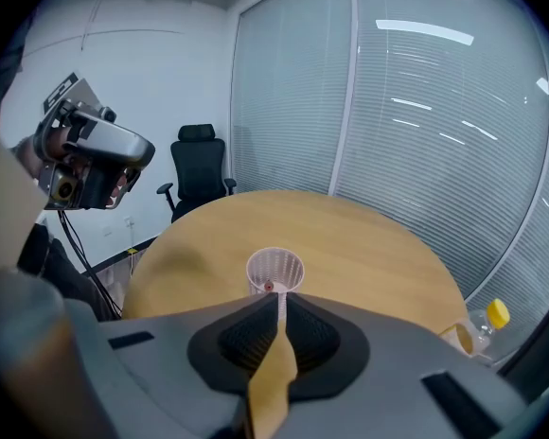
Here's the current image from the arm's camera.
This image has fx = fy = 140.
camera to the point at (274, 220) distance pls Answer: 49.9cm
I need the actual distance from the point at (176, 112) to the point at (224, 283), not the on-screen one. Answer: 151.9cm
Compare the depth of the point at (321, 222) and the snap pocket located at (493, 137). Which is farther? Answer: Not in frame
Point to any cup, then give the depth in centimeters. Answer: (274, 270), 25.2cm
